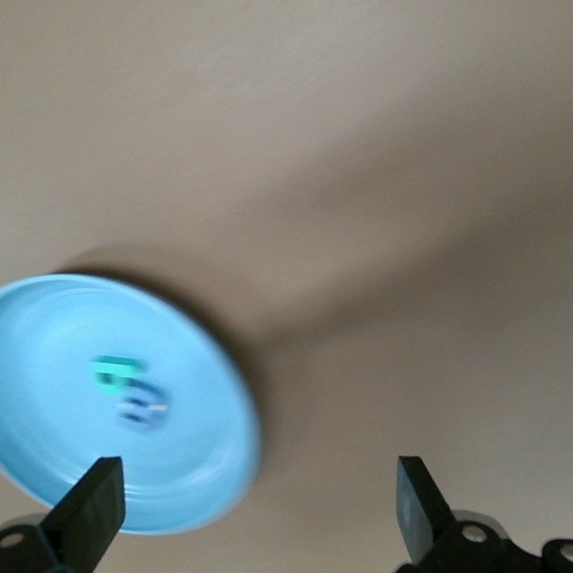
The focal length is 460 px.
From the camera's view, which side of the teal letter at (117, 373), right or left, is nearer to the gripper?
right
I want to add a text label beside the teal letter at (117, 373) on its side facing the gripper. Should it go to the right or left of the teal letter at (117, 373)?
right
